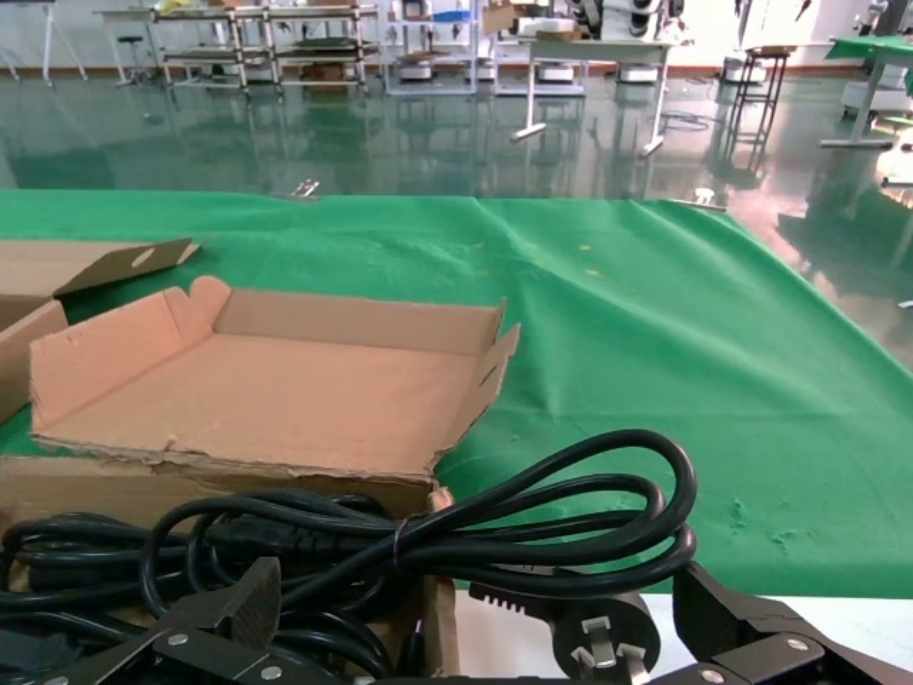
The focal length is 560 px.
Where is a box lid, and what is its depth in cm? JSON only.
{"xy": [311, 384], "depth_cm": 37.2}
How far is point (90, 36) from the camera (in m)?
5.080
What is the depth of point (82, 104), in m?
4.584
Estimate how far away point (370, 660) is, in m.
0.218
